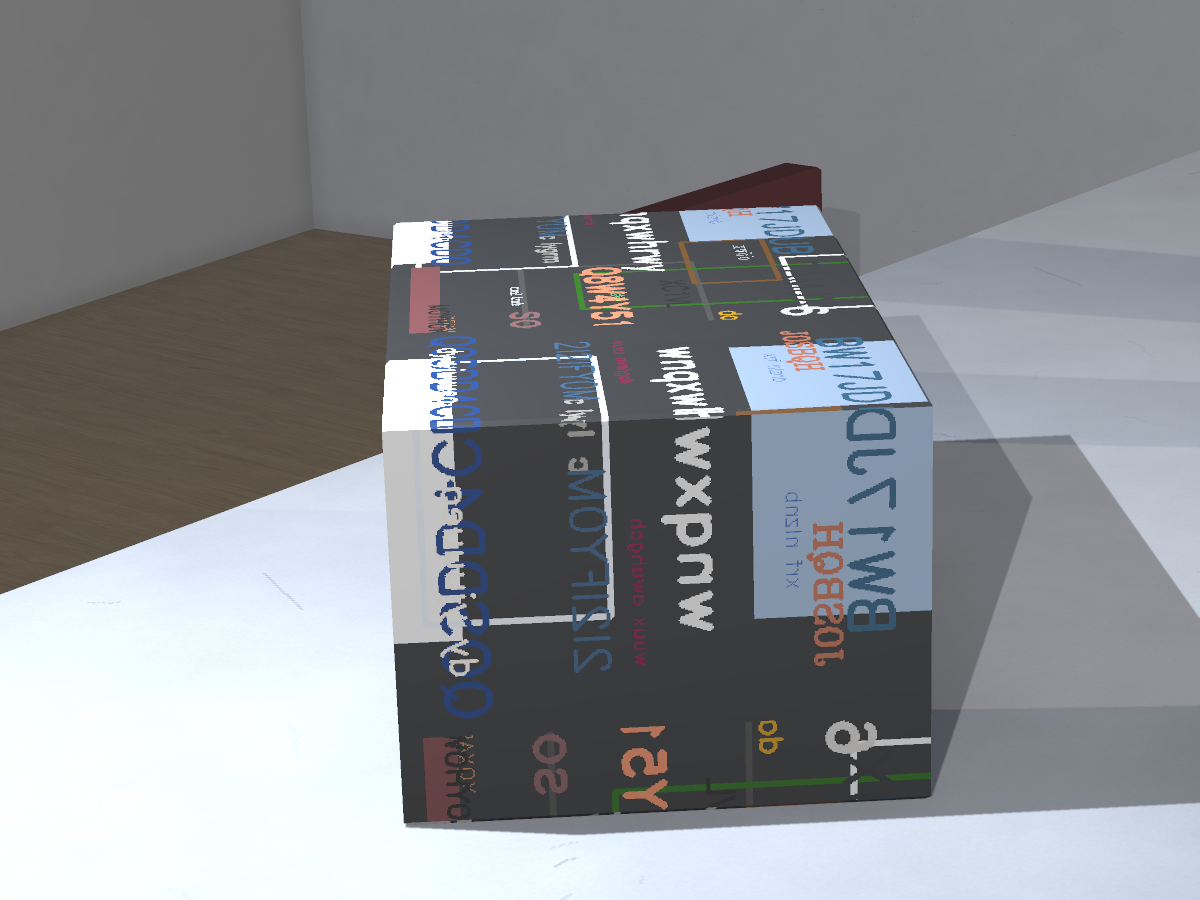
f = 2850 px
Given the surface at 651,485 and the surface at 158,666, return the one farther from the camera.
surface at 158,666

Given the surface at 487,727 and the surface at 177,363, return the one farther from the camera.
surface at 177,363

Given the surface at 818,675 and the surface at 12,383, return the one farther from the camera.
surface at 12,383

How far off is the surface at 660,313 from whoever took this picture in centimeters?
54.4

Guess how far the box at pixel 652,519 is from the lens. Answer in centimeters.
48.8

